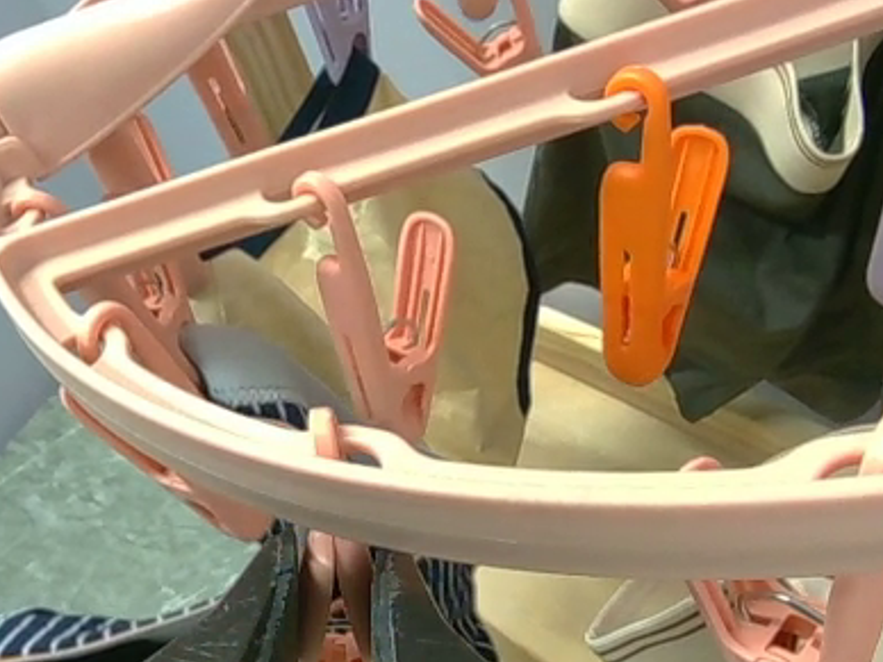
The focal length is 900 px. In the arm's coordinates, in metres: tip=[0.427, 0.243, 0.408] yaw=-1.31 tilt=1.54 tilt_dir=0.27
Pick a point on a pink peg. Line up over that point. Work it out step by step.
Pink peg: at (349, 615)
Going straight down, the gripper lands at: (338, 561)
Error right in the image ≈ 0.002 m
Error up in the image ≈ -0.011 m
Image right, in the arm's axes = (cos(yaw), sin(yaw)) = (cos(-1.31), sin(-1.31)) = (0.258, -0.966)
Image up, in the arm's axes = (-sin(yaw), cos(yaw)) = (0.966, 0.258)
Move = error right × image right + error up × image up = 0.002 × (0.258, -0.966) + (-0.011) × (0.966, 0.258) = (-0.010, -0.005) m
New position = tip + move = (0.427, 0.243) + (-0.010, -0.005) = (0.417, 0.238) m
Length of the move = √((-0.010)² + (-0.005)²) = 0.011 m
Lined up already (within 0.02 m)? 0.011 < 0.02, so yes
